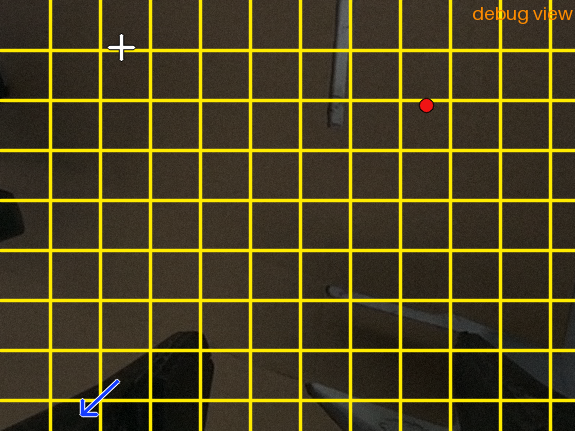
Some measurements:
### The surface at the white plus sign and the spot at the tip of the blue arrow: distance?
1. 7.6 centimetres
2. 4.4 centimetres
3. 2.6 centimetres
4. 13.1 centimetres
4

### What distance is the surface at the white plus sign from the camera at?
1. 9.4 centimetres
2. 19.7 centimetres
2

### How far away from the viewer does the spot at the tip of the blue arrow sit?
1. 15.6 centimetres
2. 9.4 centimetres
2

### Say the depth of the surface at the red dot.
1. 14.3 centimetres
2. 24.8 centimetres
1

